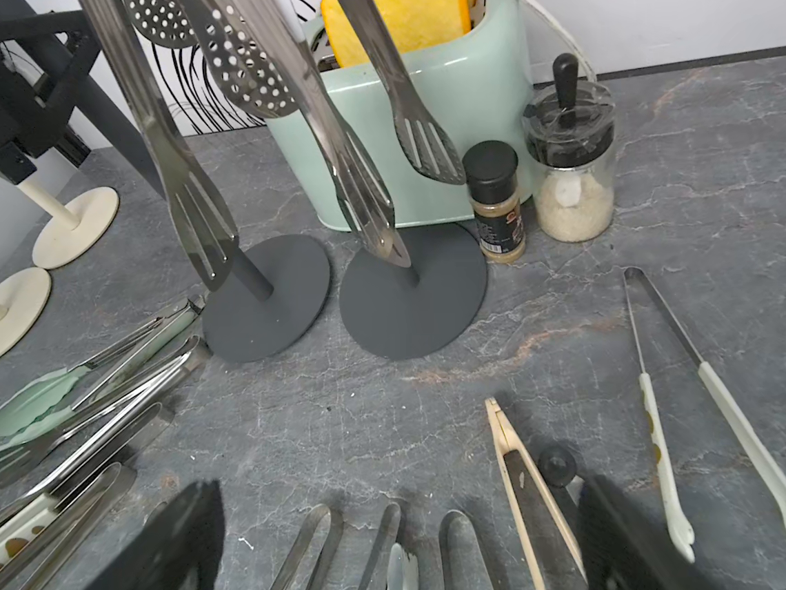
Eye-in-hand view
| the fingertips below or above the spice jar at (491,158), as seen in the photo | below |
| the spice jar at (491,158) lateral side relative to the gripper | right |
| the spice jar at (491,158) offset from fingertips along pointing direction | 0.260 m |
